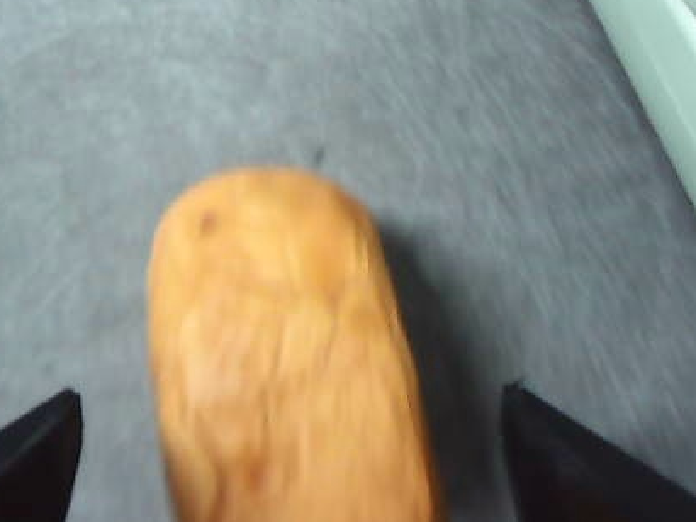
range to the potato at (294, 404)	0.13 meters
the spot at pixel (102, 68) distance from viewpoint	0.20 meters
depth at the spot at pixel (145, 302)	0.18 meters
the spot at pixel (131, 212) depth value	0.19 meters
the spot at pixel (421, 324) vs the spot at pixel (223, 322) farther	the spot at pixel (421, 324)
